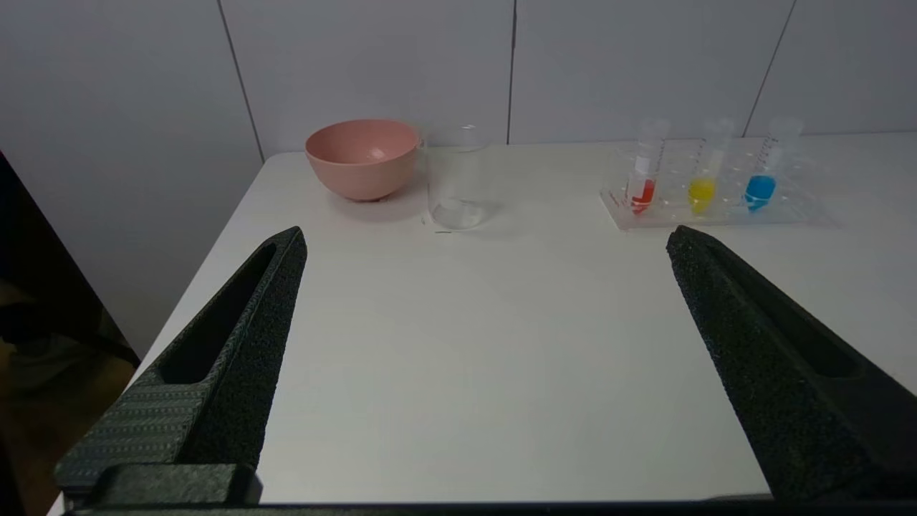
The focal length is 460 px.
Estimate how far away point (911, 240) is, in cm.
51.9
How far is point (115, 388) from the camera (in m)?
1.250
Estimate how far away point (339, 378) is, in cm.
39.8
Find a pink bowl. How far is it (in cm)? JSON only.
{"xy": [361, 151], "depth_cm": 66.1}
